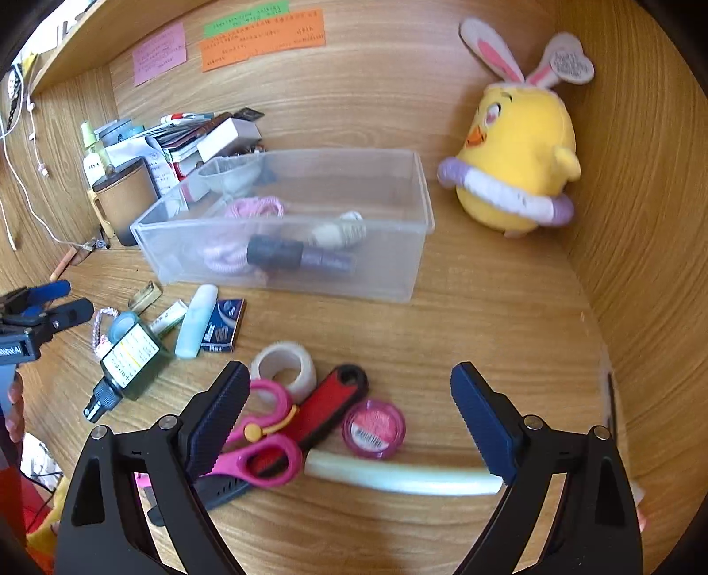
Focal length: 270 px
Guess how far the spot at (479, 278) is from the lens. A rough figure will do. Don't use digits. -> twenty-three centimetres
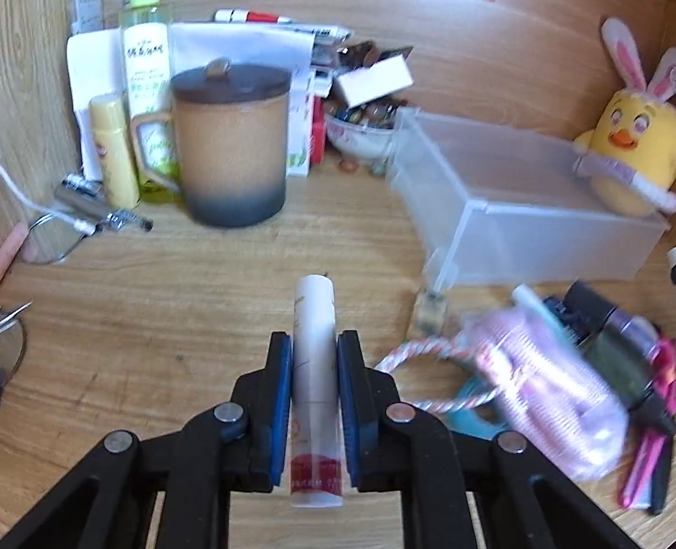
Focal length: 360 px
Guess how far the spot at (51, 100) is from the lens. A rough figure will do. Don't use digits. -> twenty-three centimetres
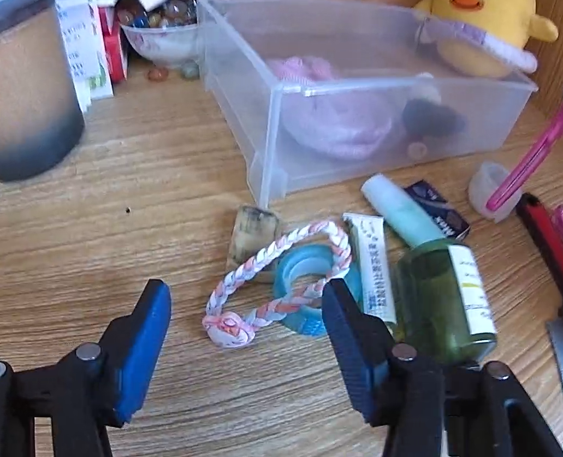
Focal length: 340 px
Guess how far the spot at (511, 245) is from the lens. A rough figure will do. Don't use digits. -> twenty centimetres
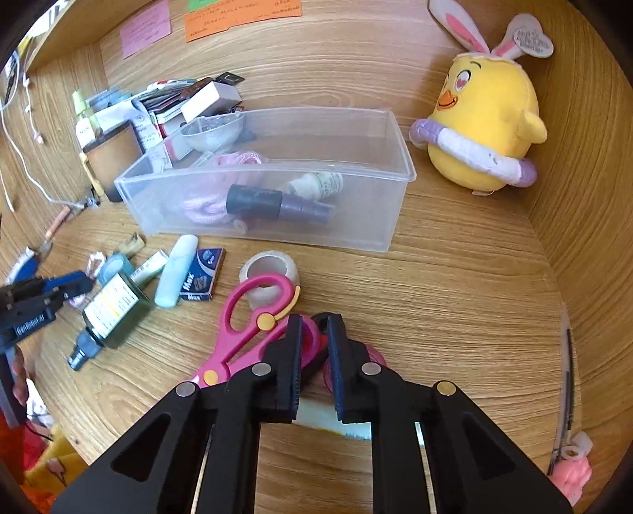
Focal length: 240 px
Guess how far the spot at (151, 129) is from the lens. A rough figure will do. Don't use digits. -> twenty-eight centimetres
